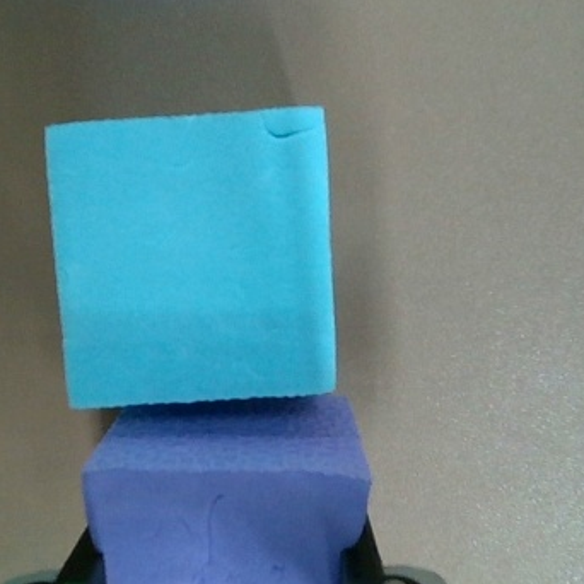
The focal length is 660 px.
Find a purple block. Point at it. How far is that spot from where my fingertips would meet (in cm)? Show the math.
Where the fingertips would meet: at (231, 530), depth ≈ 16.4 cm
Purple block: at (224, 525), depth ≈ 12.9 cm
Ahead = object depth - fingertip depth = 12.9 - 16.4 = -3.5 cm
Right of the fingertips ≈ 0.1 cm
Down from the fingertips ≈ -1.4 cm
Total distance = √(ahead² + right² + down²) = √((-3.5)² + 0.1² + (-1.4)²) = 3.8 cm
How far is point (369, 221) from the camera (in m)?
0.194
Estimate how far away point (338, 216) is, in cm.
19.5
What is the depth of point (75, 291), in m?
0.138
